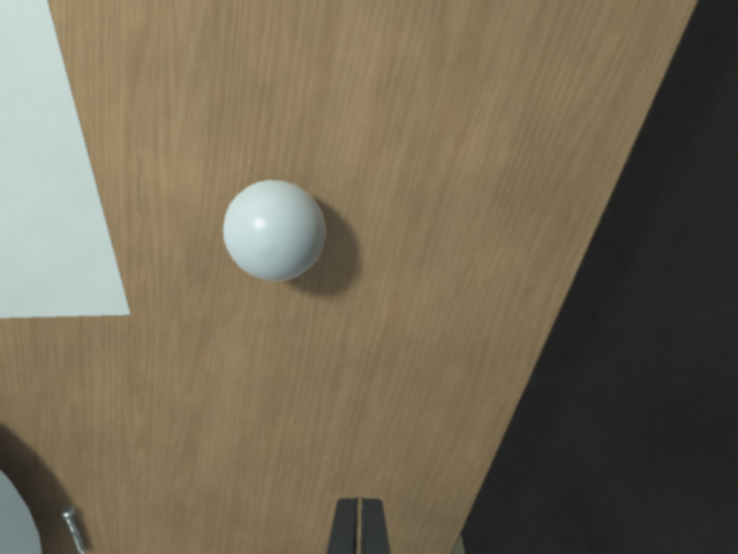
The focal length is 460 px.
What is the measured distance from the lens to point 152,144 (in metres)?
0.201

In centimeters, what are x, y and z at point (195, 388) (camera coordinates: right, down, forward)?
(-9.5, 6.1, 25.2)

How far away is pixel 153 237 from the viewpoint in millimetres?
218

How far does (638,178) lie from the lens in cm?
36.3

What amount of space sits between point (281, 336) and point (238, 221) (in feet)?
0.268

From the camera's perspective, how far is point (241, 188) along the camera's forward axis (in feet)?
0.685

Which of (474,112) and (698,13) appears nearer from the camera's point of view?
(474,112)

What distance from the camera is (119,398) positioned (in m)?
0.255

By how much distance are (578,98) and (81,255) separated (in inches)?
9.31

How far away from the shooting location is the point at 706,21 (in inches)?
12.77

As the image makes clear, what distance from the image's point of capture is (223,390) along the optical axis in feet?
0.830

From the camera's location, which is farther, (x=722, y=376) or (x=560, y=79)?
(x=722, y=376)

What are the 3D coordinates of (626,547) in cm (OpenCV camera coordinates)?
(16.4, 17.2, 29.4)

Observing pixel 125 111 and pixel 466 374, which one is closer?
pixel 125 111

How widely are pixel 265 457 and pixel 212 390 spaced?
0.177 feet

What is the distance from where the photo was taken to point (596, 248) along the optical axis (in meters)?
0.399

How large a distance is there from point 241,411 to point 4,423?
137mm
